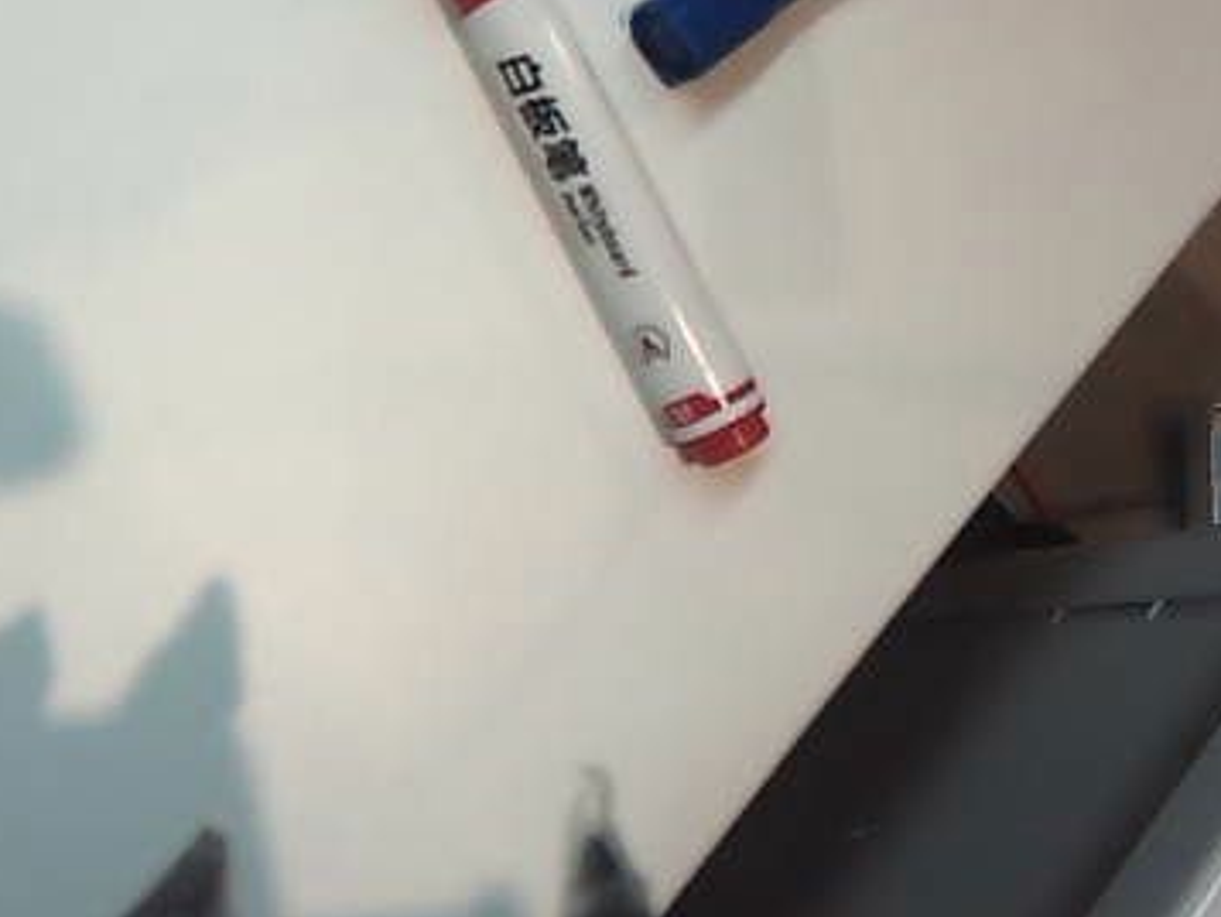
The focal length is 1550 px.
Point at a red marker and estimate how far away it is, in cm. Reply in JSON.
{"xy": [524, 39], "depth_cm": 24.0}
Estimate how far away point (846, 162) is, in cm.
26.7
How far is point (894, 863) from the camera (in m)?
0.56
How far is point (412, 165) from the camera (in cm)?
24.3
